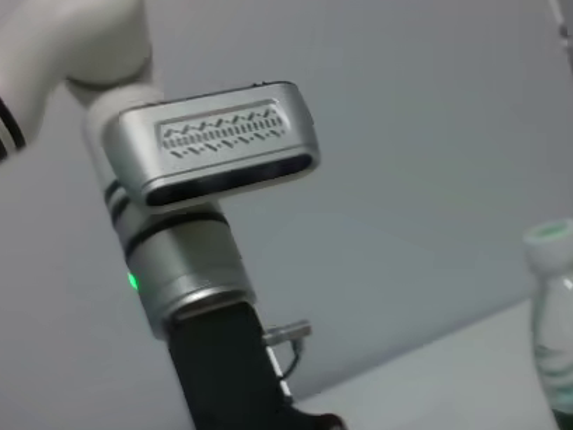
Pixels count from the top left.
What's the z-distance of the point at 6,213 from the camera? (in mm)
811 mm
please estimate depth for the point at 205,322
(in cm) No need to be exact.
41 cm
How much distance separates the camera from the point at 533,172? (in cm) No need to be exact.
87 cm
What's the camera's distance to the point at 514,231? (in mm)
876 mm
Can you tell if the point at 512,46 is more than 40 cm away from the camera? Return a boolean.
true
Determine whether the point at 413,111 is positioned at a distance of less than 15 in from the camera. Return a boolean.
false
